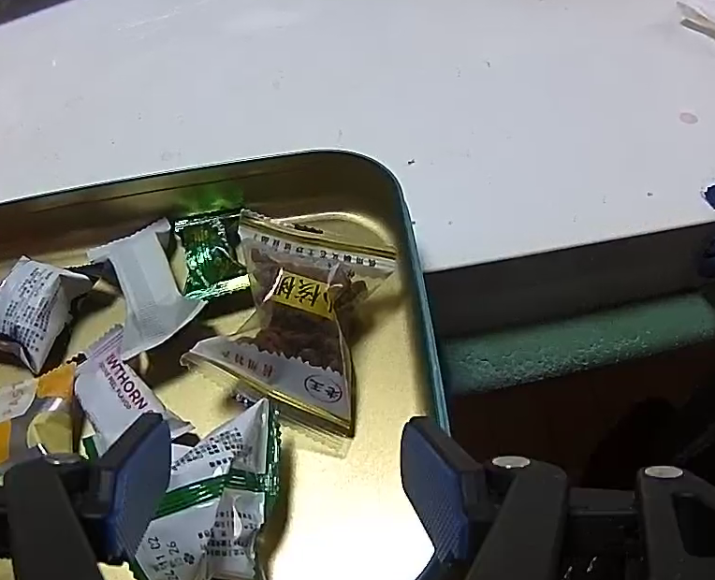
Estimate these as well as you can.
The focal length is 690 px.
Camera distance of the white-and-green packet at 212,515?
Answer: approx. 200 millimeters
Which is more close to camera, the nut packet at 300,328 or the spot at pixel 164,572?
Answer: the spot at pixel 164,572
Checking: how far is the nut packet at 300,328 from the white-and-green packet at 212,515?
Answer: approx. 76 millimeters
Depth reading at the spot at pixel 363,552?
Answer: approx. 218 millimeters
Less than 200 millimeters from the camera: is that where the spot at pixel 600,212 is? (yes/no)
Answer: no
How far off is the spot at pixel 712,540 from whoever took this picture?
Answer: approx. 78 millimeters
